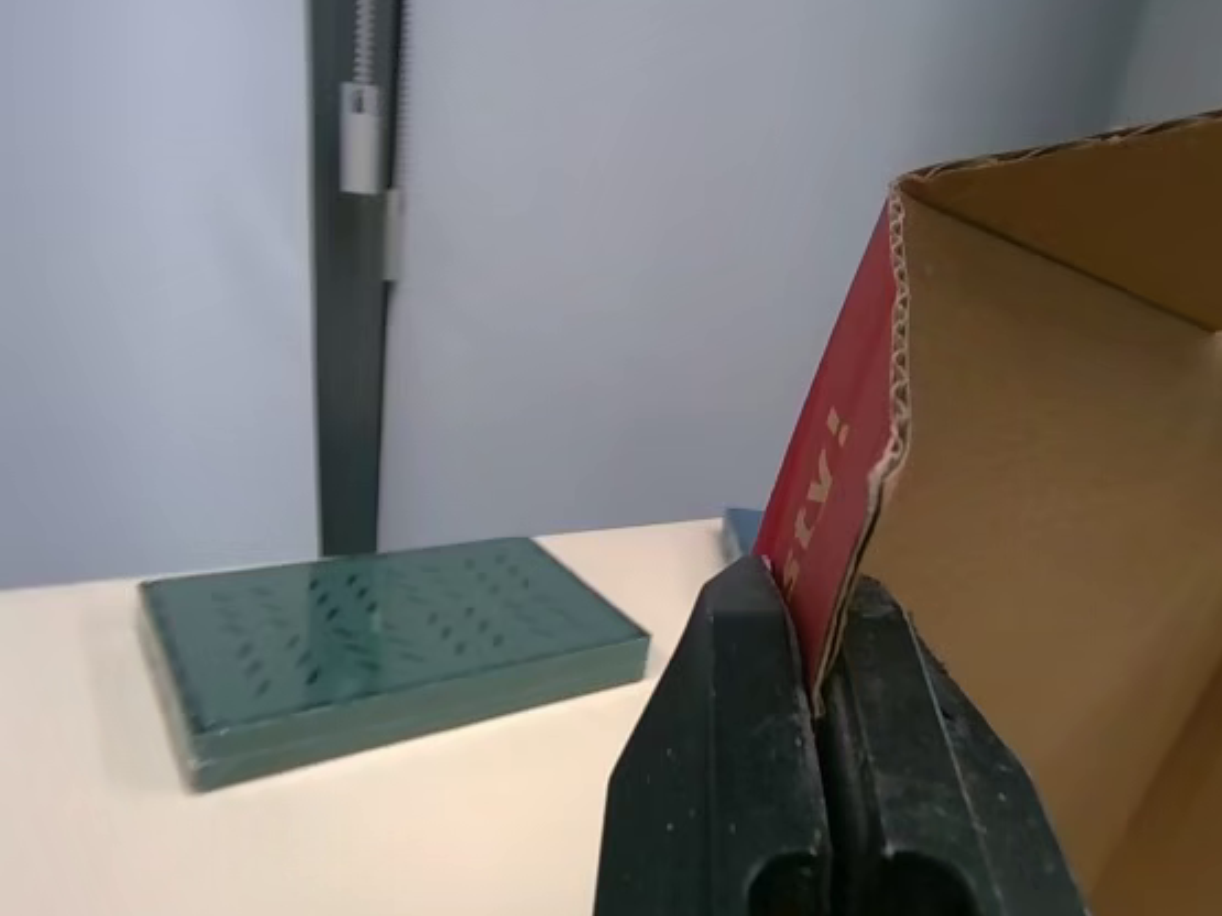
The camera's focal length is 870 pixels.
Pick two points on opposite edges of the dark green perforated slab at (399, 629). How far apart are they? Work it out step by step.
Real span ≈ 22.7 cm
Opposite edges: (163, 689), (584, 584)
Span in the image = √((584 − 163)² + (689 − 584)²) = 434 px
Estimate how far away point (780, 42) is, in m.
0.78
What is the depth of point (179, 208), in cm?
58.1
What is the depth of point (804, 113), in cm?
81.7
